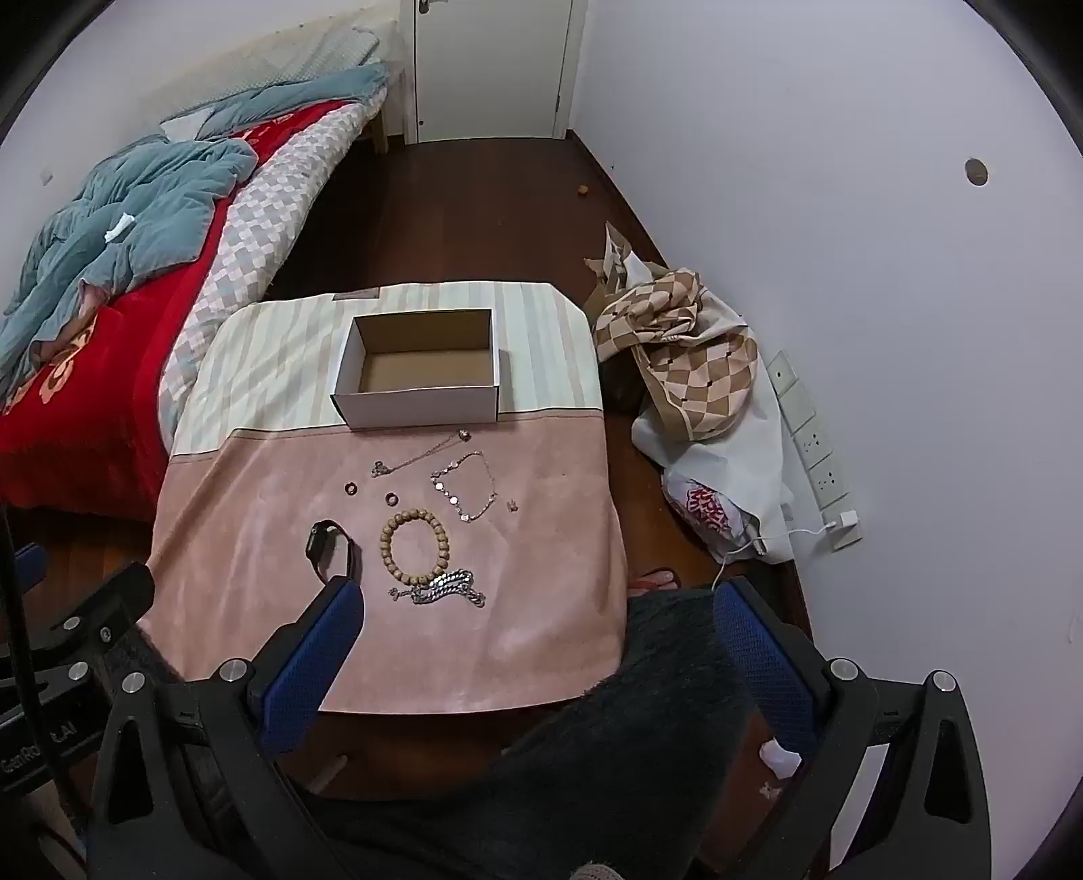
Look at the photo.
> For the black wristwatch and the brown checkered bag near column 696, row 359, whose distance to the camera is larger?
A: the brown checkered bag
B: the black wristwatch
A
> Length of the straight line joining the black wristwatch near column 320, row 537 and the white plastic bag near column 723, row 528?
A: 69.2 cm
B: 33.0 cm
A
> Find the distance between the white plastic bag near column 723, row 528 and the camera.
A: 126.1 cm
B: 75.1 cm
B
